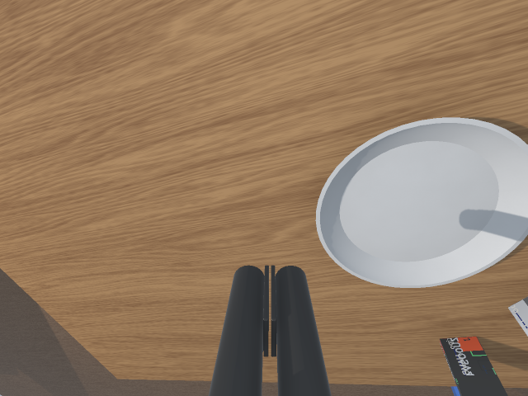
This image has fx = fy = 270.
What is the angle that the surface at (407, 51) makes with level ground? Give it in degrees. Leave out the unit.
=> 0
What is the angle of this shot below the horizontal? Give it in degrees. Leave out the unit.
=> 57
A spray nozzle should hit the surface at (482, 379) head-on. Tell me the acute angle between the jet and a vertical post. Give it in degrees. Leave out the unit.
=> 90
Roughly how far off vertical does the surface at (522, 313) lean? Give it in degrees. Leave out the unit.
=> 0
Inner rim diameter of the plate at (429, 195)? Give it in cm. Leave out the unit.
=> 13.4
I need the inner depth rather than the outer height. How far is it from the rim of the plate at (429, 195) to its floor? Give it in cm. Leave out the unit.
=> 1.2
